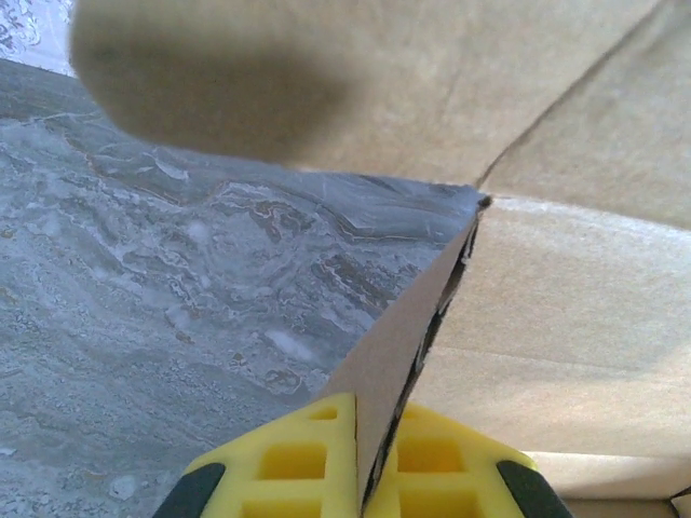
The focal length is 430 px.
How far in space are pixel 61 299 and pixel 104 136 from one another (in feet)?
0.542

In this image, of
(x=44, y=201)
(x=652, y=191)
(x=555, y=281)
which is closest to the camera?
(x=652, y=191)

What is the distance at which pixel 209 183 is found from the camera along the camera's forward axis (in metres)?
0.348

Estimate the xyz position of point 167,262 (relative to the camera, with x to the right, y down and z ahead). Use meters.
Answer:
(-0.122, 0.002, 0.282)

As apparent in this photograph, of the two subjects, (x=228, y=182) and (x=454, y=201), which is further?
(x=454, y=201)

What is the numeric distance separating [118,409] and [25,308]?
0.263 feet

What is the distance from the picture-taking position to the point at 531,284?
0.081 m

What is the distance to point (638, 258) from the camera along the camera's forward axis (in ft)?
0.248

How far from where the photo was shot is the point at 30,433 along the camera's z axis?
19.2 centimetres

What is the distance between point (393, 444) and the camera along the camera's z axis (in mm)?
67

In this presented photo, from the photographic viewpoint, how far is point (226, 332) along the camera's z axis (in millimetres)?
262

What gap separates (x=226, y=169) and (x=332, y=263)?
5.03 inches

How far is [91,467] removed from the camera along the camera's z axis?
191 millimetres

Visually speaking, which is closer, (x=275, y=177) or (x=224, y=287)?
(x=224, y=287)

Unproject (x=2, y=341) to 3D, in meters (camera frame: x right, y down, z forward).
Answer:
(-0.178, 0.042, 0.214)

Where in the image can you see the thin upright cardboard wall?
(416, 324)

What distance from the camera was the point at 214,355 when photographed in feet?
0.817

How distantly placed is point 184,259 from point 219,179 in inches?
3.76
